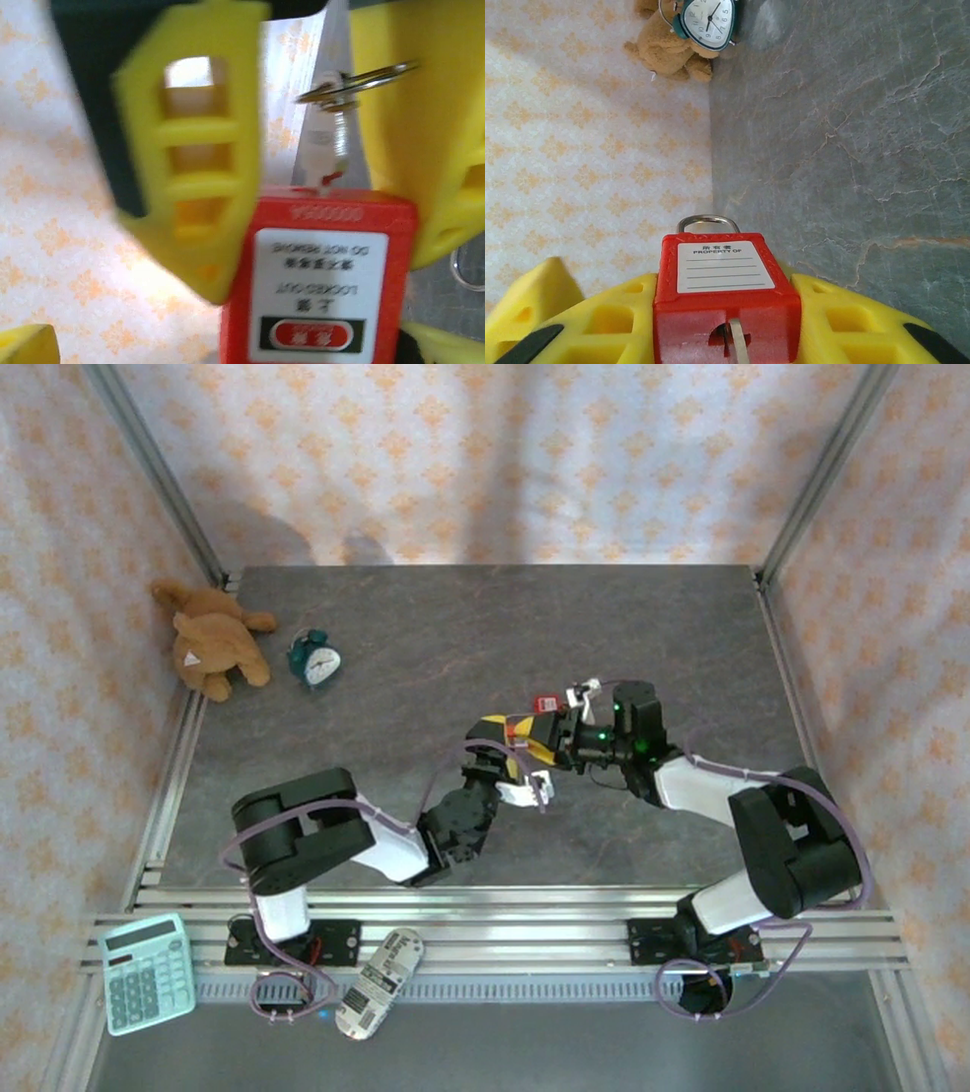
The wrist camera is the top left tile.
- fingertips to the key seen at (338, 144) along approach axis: 0.014 meters.
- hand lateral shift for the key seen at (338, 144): Right 0.028 meters.
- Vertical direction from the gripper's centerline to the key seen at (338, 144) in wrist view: Up.
